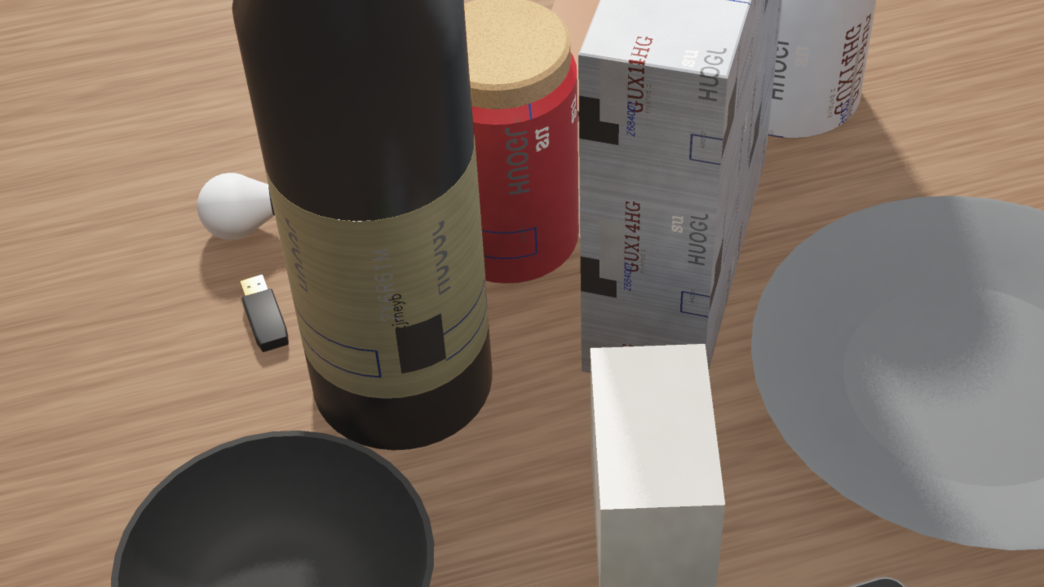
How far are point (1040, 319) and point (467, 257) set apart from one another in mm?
297

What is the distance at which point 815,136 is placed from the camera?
89.0 centimetres

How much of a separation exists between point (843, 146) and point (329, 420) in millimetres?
325

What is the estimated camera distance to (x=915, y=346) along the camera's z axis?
783mm

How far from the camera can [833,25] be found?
0.82m

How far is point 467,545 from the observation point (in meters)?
0.72

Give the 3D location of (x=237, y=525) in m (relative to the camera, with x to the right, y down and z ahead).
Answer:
(-0.128, 0.104, 0.723)

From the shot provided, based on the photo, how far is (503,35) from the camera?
74.6 centimetres

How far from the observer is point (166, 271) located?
839mm

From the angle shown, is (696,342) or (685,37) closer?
(685,37)

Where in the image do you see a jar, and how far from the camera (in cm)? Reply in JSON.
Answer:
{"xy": [524, 137], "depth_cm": 74.4}

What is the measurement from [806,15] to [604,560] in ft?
1.02

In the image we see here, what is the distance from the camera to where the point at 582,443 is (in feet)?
2.48

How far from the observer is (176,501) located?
710mm

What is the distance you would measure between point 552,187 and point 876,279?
171mm

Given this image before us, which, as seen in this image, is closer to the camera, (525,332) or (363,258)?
(363,258)

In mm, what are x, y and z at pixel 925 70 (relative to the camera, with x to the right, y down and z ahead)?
(231, -128, 923)

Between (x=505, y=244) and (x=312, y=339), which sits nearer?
(x=312, y=339)

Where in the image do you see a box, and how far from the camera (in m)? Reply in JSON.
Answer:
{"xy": [669, 164], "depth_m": 0.665}
